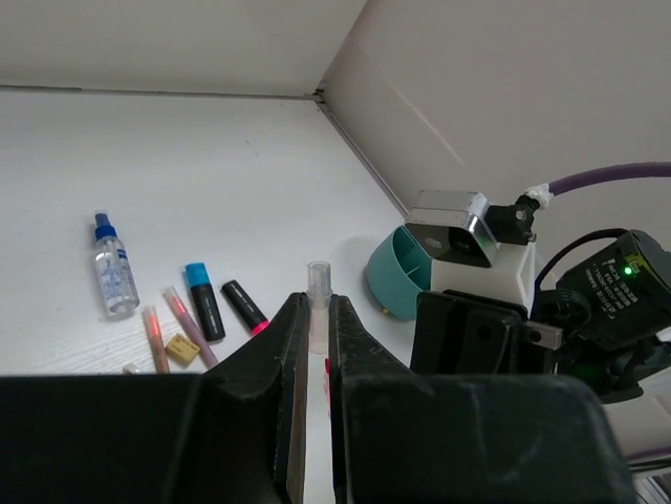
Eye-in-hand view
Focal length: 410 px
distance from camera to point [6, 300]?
The depth is 40.8 cm.
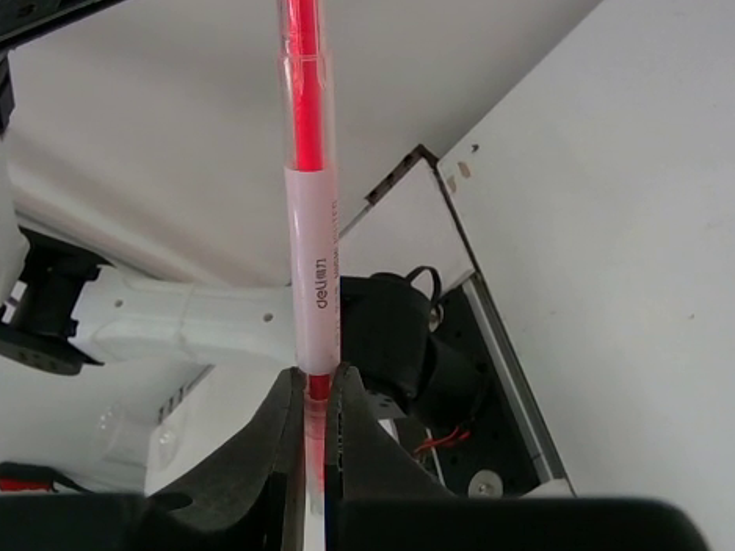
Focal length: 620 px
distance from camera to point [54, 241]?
The depth is 47.0 cm.
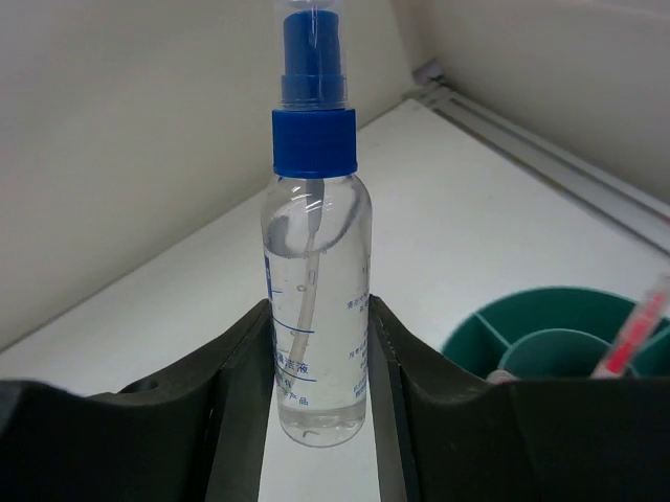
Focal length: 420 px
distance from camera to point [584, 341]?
The depth is 21.1 cm.
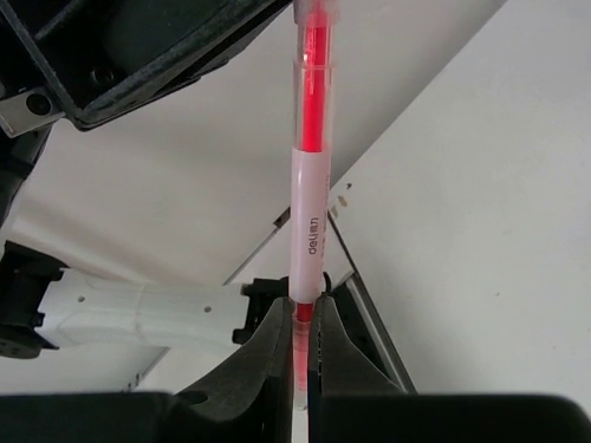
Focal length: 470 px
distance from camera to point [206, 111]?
The depth is 66.1 cm.
